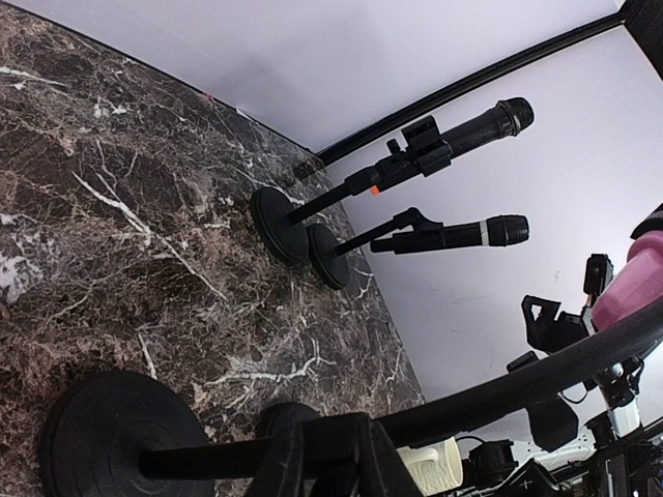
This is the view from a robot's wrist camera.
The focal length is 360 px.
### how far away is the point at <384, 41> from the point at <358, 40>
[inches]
2.1

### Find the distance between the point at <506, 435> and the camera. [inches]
28.7

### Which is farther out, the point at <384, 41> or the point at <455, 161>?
point at <455, 161>

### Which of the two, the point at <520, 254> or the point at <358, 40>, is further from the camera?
point at <520, 254>

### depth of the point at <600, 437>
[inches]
19.3

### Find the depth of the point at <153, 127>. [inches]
12.2

